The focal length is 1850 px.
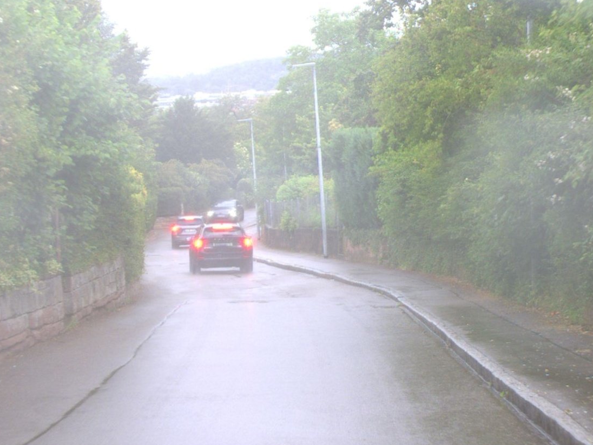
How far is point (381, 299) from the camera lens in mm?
38799

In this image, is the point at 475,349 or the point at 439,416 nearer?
the point at 439,416

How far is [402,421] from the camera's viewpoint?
49.1ft

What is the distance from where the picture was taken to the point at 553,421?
1362cm

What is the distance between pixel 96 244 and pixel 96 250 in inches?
3.9

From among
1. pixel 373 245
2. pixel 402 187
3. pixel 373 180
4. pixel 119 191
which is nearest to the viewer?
pixel 119 191

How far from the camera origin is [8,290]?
67.0 feet

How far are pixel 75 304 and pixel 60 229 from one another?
5.55 ft

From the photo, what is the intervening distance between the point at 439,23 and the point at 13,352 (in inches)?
688

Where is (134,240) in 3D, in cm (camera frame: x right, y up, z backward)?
(-287, -32, -3308)

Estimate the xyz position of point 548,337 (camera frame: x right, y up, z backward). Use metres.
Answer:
(3.17, -1.43, -23.22)

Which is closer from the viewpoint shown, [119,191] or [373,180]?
[119,191]

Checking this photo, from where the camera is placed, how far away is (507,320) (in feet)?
89.0

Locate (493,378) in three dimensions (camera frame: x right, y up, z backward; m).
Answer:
(2.04, -1.61, -19.15)

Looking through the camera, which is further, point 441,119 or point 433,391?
point 441,119

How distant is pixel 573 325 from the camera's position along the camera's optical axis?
24751 millimetres

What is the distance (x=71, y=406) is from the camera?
16.6m

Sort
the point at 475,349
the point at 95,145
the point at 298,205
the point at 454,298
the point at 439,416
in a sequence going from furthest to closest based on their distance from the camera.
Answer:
the point at 298,205, the point at 454,298, the point at 95,145, the point at 475,349, the point at 439,416

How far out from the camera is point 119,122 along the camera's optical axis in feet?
92.6

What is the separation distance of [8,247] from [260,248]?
3206 centimetres

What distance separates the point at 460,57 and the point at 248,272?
821 inches

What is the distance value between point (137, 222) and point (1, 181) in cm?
1570

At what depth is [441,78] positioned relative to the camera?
3599 centimetres
